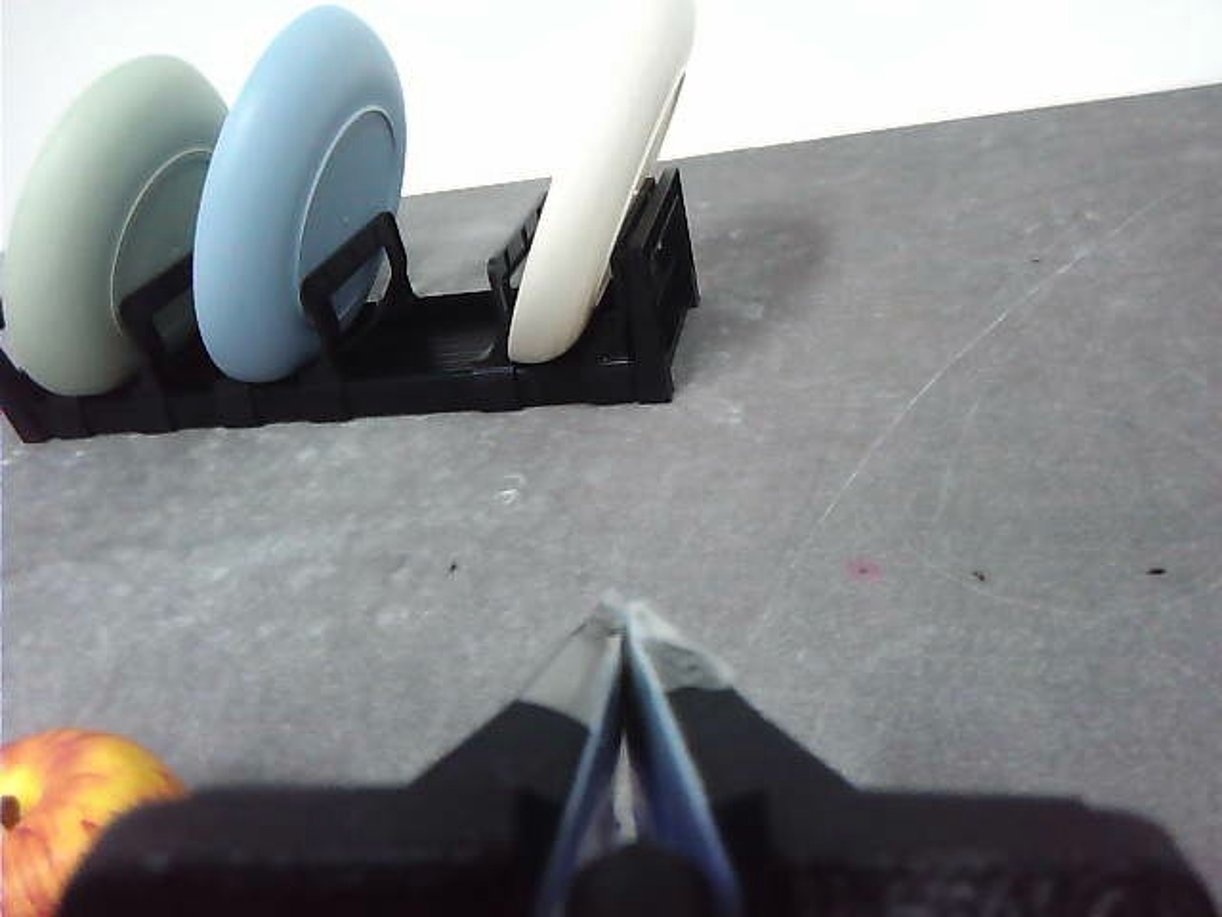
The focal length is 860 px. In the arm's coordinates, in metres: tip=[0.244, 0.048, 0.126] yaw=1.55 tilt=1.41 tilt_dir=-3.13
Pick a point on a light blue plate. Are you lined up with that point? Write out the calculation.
Light blue plate: at (308, 161)
Going straight down, the gripper lands: below the image
Offset right in the image ≈ -0.141 m
Offset up in the image ≈ 0.299 m
Image right, in the arm's axes = (cos(yaw), sin(yaw)) = (cos(1.55), sin(1.55)) = (0.021, 1.000)
Image up, in the arm's axes = (-sin(yaw), cos(yaw)) = (-1.000, 0.021)
Move = offset right × image right + offset up × image up = -0.141 × (0.021, 1.000) + 0.299 × (-1.000, 0.021) = (-0.302, -0.135) m
New position = tip + move = (0.244, 0.048) + (-0.302, -0.135) = (-0.058, -0.087) m
Distance to move = √((-0.302)² + (-0.135)²) = 0.331 m
Lined up (within 0.02 m)? 0.331 ≥ 0.02, so no
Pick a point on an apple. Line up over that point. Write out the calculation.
Apple: at (69, 782)
Going straight down, the gripper lands: below the image
Offset right in the image ≈ -0.143 m
Offset up in the image ≈ 0.033 m
Image right, in the arm's axes = (cos(yaw), sin(yaw)) = (cos(1.55), sin(1.55)) = (0.021, 1.000)
Image up, in the arm's axes = (-sin(yaw), cos(yaw)) = (-1.000, 0.021)
Move = offset right × image right + offset up × image up = -0.143 × (0.021, 1.000) + 0.033 × (-1.000, 0.021) = (-0.036, -0.142) m
New position = tip + move = (0.244, 0.048) + (-0.036, -0.142) = (0.208, -0.094) m
Distance to move = √((-0.036)² + (-0.142)²) = 0.146 m
Lined up before the move (within 0.02 m)? 0.146 ≥ 0.02, so no
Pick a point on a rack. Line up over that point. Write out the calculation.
Rack: at (417, 354)
Going straight down, the gripper lands: below the image
Offset right in the image ≈ -0.141 m
Offset up in the image ≈ 0.363 m
Image right, in the arm's axes = (cos(yaw), sin(yaw)) = (cos(1.55), sin(1.55)) = (0.021, 1.000)
Image up, in the arm's axes = (-sin(yaw), cos(yaw)) = (-1.000, 0.021)
Move = offset right × image right + offset up × image up = -0.141 × (0.021, 1.000) + 0.363 × (-1.000, 0.021) = (-0.366, -0.133) m
New position = tip + move = (0.244, 0.048) + (-0.366, -0.133) = (-0.122, -0.085) m
Distance to move = √((-0.366)² + (-0.133)²) = 0.389 m
Lined up before the move (within 0.02 m)? 0.389 ≥ 0.02, so no
